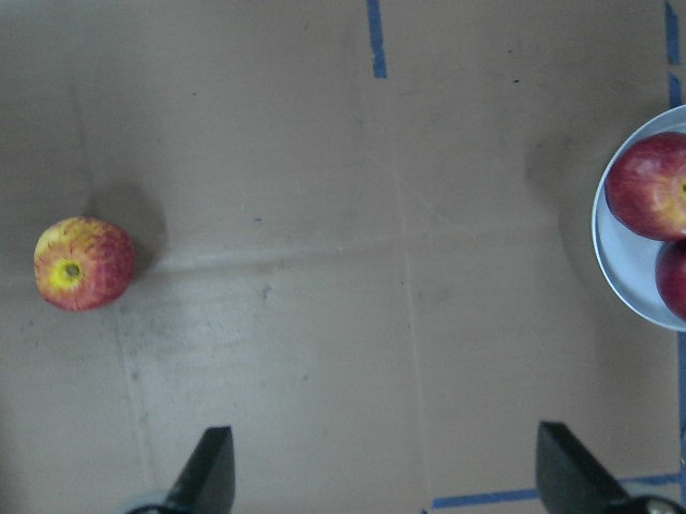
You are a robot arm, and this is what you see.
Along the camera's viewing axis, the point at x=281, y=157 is 0.40 m out.
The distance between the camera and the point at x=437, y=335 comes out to 0.42 m.
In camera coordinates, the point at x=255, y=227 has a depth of 0.41 m.
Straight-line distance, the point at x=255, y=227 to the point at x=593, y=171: 0.28 m.
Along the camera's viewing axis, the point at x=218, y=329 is 0.42 m out.
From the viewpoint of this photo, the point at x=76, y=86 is 0.40 m away.
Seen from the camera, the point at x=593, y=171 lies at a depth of 0.41 m.
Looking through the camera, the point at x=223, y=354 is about 0.43 m away.
